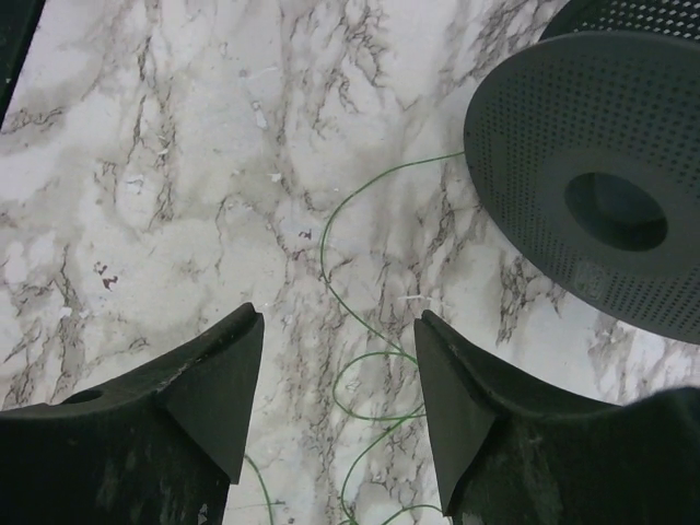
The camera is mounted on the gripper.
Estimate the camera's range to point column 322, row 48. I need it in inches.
approx. 12.2 in

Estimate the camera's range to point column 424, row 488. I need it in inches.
approx. 12.8 in

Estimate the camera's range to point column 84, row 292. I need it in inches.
approx. 11.2 in

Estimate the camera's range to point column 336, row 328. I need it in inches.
approx. 12.3 in

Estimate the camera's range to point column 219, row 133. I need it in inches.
approx. 11.7 in

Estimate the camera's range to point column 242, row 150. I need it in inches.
approx. 11.8 in

